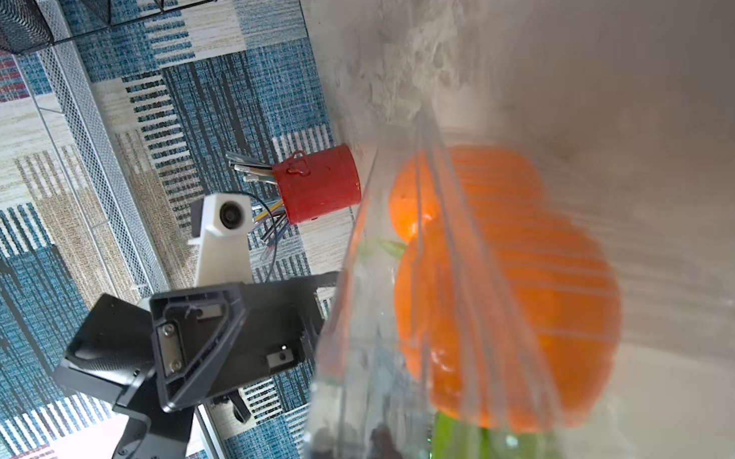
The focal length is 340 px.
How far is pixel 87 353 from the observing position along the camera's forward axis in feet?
0.819

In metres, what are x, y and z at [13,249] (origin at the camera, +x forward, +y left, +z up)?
(0.533, 0.587, -0.032)

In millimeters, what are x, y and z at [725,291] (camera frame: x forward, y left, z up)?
(109, -111, -18)

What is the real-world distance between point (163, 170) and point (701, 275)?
676mm

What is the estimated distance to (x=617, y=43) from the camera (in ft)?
0.392

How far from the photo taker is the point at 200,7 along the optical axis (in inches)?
22.27

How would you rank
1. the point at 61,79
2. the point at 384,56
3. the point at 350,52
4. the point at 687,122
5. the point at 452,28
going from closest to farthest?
the point at 687,122 → the point at 452,28 → the point at 384,56 → the point at 350,52 → the point at 61,79

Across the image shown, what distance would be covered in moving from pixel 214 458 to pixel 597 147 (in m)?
0.842

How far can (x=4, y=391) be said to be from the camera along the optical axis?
55.9cm

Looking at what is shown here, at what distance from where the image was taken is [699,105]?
0.103 meters

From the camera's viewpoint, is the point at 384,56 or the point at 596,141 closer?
the point at 596,141

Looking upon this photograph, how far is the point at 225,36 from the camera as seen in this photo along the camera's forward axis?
1.913 feet

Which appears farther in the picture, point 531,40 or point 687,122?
point 531,40

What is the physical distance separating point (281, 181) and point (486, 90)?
0.350 metres

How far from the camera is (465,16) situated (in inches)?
7.39

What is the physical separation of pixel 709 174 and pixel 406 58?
20.6 cm

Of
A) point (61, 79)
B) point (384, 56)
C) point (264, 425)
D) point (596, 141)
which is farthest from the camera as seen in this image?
point (264, 425)

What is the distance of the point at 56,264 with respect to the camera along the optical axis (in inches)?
21.83

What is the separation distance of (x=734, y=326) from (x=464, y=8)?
17.1 cm

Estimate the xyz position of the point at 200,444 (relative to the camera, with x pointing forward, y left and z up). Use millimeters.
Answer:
(687, 357, -428)

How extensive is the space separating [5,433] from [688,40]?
3.168 feet

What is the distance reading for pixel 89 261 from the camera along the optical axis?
0.569m
